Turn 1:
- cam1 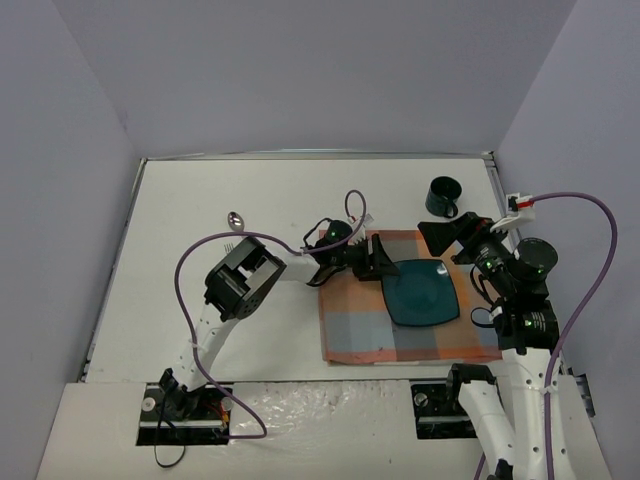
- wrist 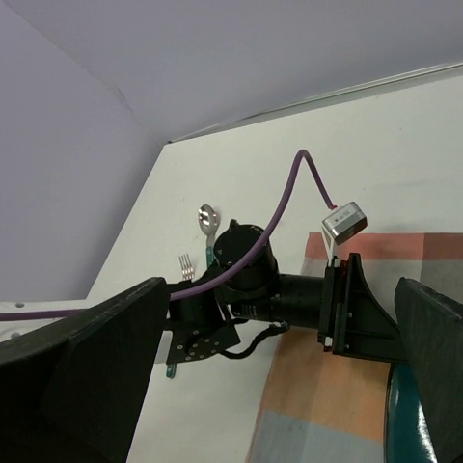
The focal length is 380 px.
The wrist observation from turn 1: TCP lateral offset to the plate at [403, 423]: right: 12.0 centimeters
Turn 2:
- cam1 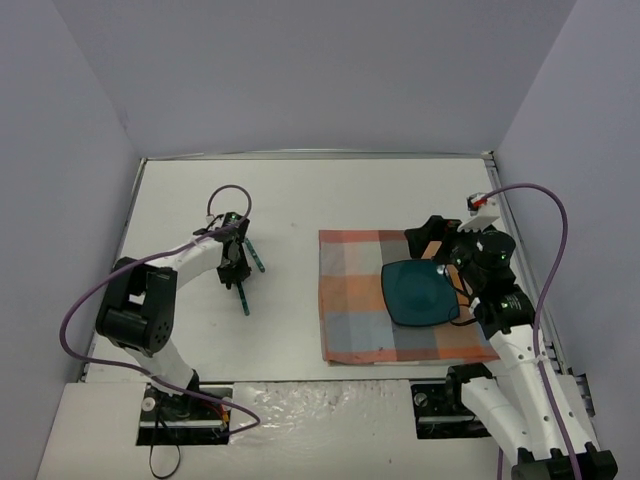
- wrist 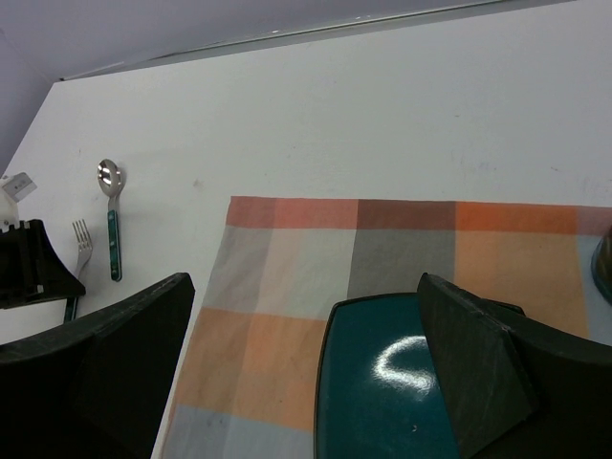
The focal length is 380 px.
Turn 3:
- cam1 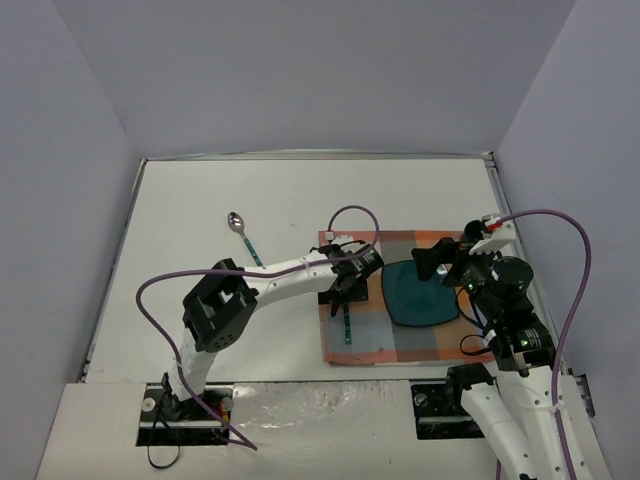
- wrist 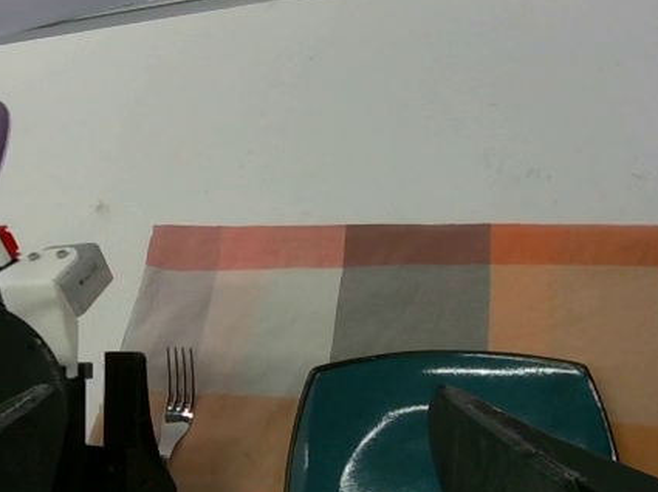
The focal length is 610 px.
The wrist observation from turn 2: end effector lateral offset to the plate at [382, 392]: right: 6.9 centimeters
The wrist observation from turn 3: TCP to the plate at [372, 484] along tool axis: 7.9 centimeters
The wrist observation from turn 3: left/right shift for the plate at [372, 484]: right: 7.7 centimeters
